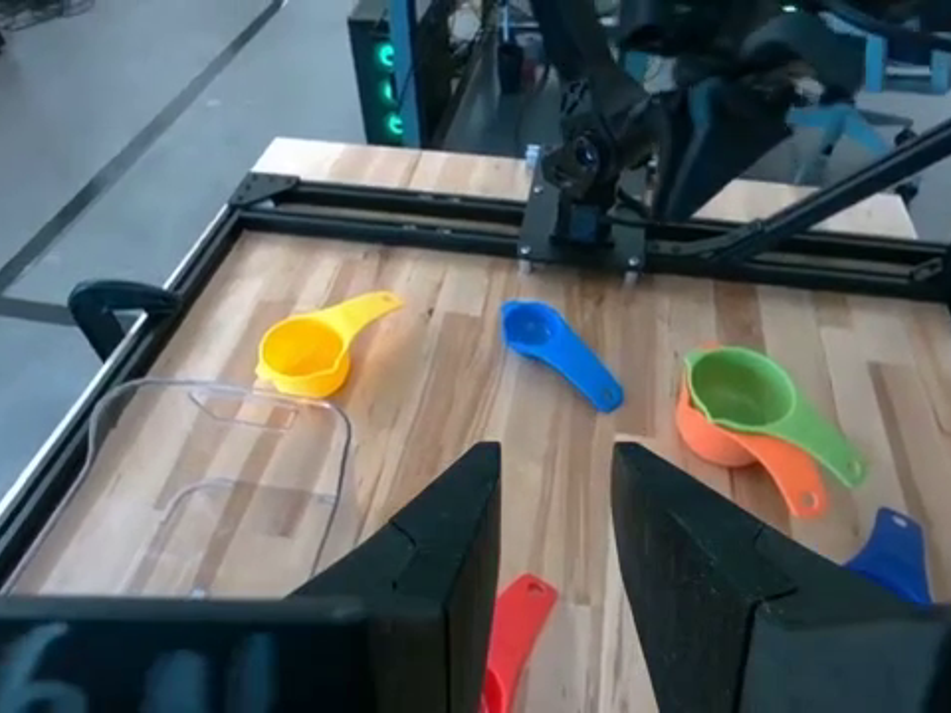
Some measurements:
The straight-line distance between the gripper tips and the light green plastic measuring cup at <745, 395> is 44.8 centimetres.
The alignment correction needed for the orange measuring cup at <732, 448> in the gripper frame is 15.8 centimetres right and 16.8 centimetres down.
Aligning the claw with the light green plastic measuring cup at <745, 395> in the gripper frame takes 18.3 centimetres right and 14.6 centimetres down.
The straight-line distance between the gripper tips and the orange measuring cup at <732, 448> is 40.4 centimetres.
